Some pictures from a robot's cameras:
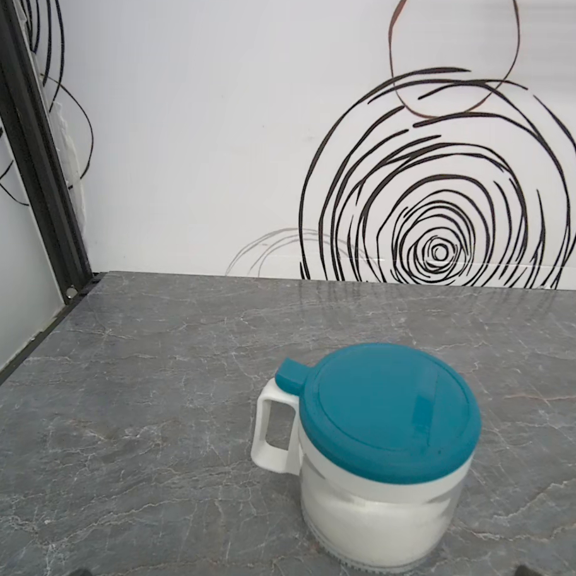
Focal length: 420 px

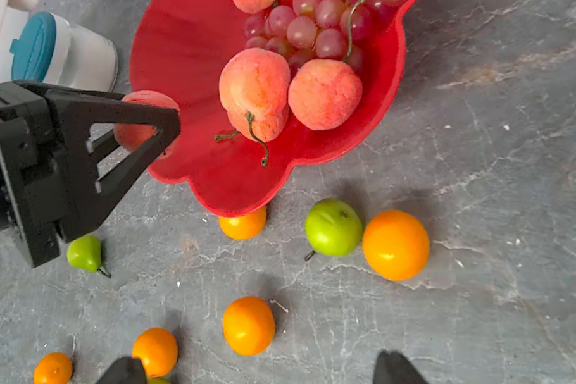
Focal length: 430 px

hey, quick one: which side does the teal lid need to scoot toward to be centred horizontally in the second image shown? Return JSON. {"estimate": "right"}
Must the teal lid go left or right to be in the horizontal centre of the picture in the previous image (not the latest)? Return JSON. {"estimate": "left"}
